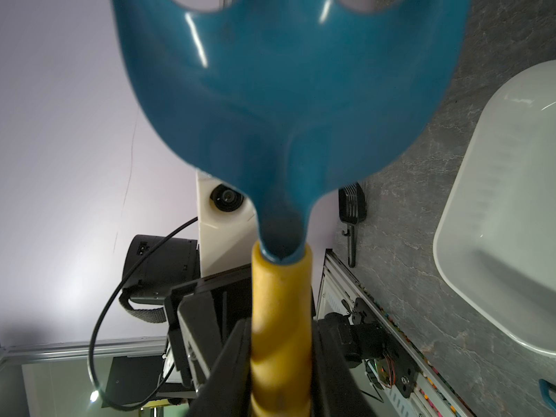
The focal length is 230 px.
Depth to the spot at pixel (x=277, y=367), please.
Approximately 7 centimeters
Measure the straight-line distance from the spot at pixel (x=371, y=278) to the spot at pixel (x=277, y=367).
Approximately 55 centimeters
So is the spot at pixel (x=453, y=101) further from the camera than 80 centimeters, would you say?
No
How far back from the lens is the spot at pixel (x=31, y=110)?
Approximately 53 centimeters
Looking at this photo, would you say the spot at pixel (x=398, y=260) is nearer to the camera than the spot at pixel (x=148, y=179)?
Yes
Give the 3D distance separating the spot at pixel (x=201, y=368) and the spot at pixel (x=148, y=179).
Approximately 60 centimeters
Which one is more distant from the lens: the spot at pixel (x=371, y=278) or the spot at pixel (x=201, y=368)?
The spot at pixel (x=371, y=278)
